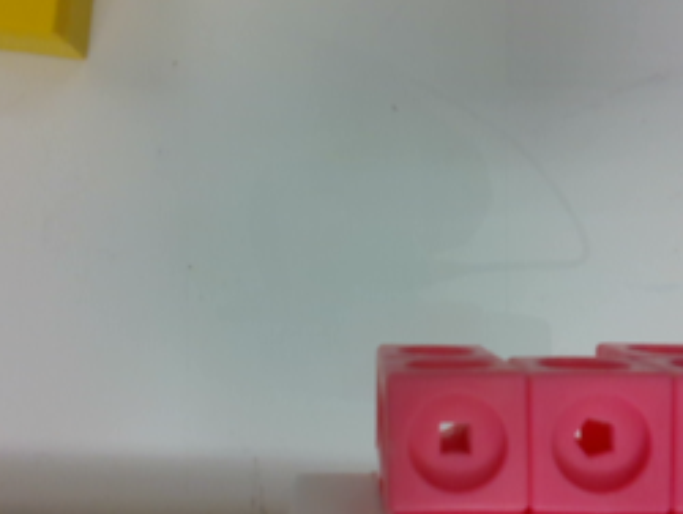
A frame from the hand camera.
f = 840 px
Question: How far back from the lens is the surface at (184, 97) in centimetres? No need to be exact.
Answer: 25

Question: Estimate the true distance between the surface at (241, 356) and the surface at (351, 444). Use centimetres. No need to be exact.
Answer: 4

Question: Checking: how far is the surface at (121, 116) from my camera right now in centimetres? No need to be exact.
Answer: 25

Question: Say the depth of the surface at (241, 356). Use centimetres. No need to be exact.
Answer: 25

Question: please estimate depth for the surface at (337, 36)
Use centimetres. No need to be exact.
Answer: 25

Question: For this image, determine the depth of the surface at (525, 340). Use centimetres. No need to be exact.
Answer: 26

